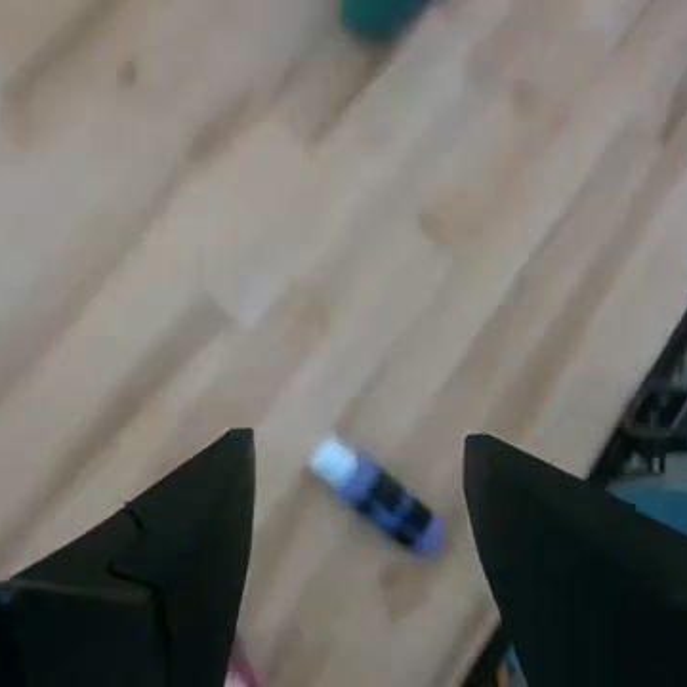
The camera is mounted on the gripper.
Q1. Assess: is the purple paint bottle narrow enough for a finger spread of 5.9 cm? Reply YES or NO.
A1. YES

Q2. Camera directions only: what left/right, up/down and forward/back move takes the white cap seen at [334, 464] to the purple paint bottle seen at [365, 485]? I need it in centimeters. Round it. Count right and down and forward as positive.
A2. +2, +1, +0

